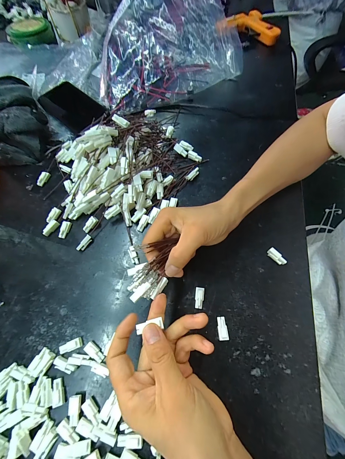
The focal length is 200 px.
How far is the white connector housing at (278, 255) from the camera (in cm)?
26.7
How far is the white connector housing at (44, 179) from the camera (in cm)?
33.4
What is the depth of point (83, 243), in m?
0.282
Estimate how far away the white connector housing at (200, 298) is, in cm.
25.3
